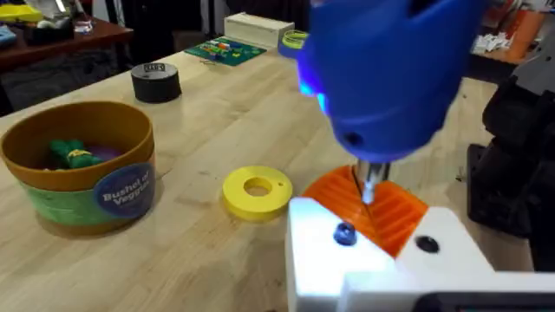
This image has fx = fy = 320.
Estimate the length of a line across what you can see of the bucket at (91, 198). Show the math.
Actual span: about 15.2 cm
Edge pixels: (72, 104), (86, 234)
Span in the image = sqrt((86 - 72)^2 + (234 - 104)^2) = 131 px
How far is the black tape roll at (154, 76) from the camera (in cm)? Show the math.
Actual span: about 7.8 cm
Edge pixels: (134, 86), (177, 79)
Span in the image = sqrt((177 - 134)^2 + (86 - 79)^2) = 44 px
Depth = focal length * actual span / span in the image = 320 * 7.8 / 44 = 56.7 cm
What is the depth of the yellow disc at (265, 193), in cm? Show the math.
Actual span: about 8.5 cm
Edge pixels: (223, 193), (291, 193)
Span in the image = 291 - 223 = 68 px
Depth = focal length * actual span / span in the image = 320 * 8.5 / 68 = 40.0 cm
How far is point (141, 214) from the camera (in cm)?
36.6
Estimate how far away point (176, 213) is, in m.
0.37
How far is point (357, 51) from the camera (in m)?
0.08
